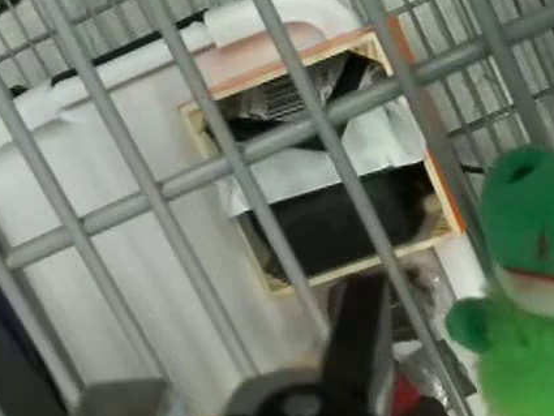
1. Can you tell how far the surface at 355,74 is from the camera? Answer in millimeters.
581
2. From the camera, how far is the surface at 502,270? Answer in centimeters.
19.7
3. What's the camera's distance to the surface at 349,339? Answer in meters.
0.136
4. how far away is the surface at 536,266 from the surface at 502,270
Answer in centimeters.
0.9
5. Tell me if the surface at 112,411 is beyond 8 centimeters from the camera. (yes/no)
yes
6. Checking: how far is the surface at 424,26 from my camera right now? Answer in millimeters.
808
